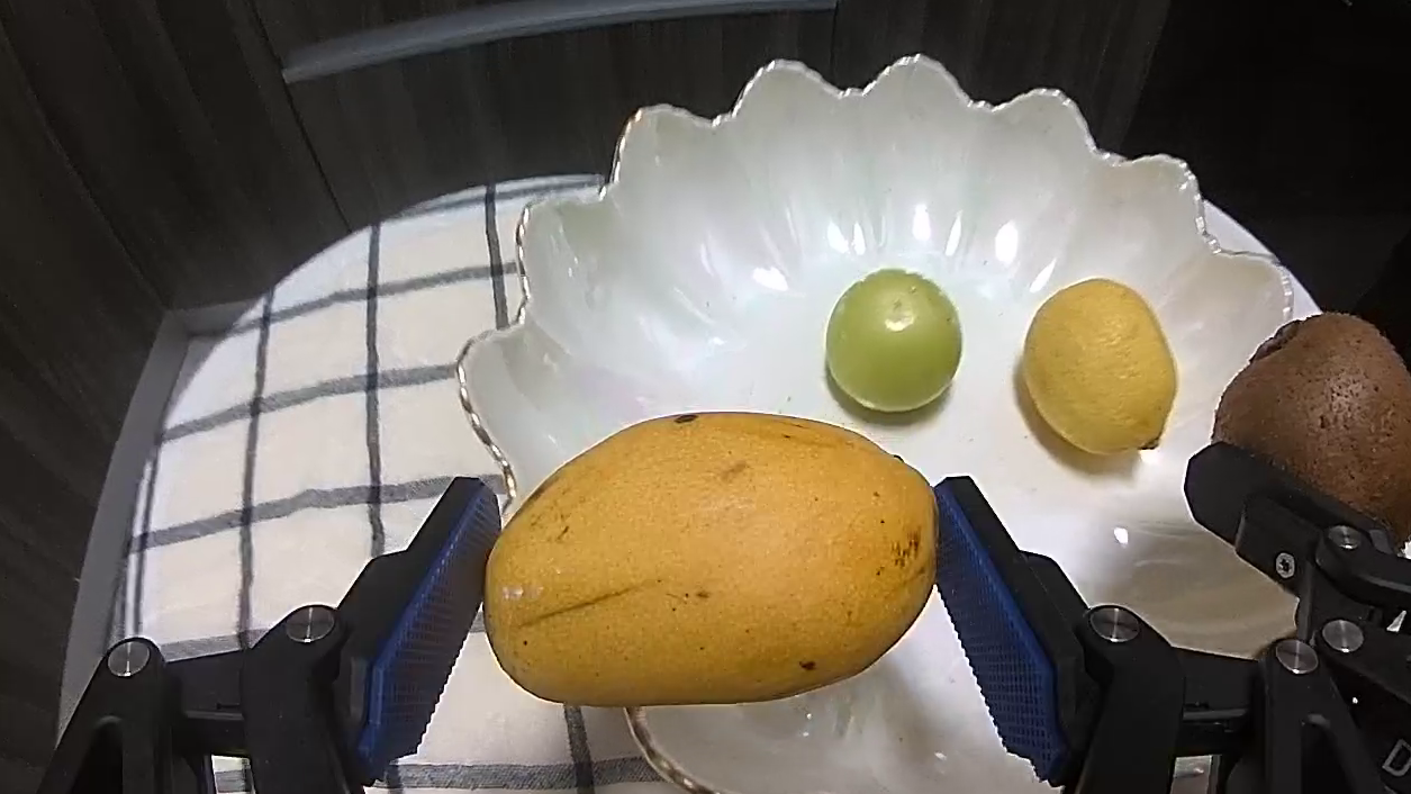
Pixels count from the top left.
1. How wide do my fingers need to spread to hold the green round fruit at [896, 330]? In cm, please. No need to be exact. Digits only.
5
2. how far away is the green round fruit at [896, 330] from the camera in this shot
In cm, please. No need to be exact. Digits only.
22
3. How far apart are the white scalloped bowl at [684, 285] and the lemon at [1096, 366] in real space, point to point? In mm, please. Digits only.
155
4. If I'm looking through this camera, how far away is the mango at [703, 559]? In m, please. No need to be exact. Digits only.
0.09
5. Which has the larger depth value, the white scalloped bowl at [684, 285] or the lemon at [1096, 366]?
white scalloped bowl
